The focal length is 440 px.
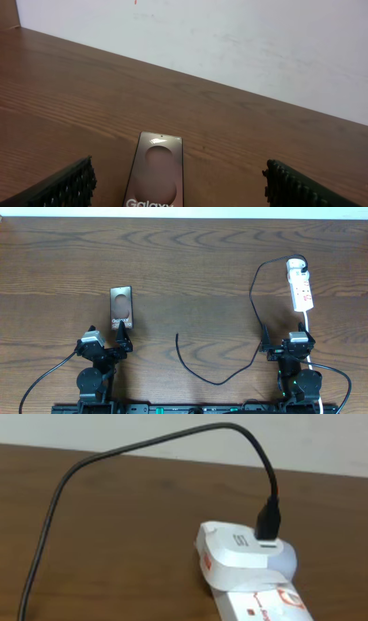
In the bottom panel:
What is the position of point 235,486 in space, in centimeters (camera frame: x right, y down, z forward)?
(6.1, -3.9, 58.6)

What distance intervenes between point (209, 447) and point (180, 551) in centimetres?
23.8

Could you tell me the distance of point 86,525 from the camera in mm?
442

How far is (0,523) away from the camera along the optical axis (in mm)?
411

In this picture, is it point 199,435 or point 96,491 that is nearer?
point 96,491

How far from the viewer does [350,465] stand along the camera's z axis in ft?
2.26

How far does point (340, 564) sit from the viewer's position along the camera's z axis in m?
0.48

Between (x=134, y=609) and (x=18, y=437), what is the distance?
13.47 inches

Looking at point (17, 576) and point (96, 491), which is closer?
point (17, 576)

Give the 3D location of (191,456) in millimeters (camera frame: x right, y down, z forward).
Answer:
(8, -85, 636)

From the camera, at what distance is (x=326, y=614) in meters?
0.41

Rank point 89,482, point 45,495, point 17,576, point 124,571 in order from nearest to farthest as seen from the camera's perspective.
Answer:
point 17,576, point 124,571, point 45,495, point 89,482

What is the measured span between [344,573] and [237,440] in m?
0.25

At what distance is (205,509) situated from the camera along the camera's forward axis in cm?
52.0

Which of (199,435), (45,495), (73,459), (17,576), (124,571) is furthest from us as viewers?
(199,435)

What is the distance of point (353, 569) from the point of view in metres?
0.48

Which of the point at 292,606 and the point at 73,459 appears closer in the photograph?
the point at 292,606

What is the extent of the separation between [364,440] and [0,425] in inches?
19.66

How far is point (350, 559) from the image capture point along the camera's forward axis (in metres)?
0.49

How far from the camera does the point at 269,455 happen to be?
25.86 inches

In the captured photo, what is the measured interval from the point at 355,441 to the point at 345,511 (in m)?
0.13

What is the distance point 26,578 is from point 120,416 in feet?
0.99

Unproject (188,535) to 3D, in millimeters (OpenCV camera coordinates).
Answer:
(3, 19, 463)
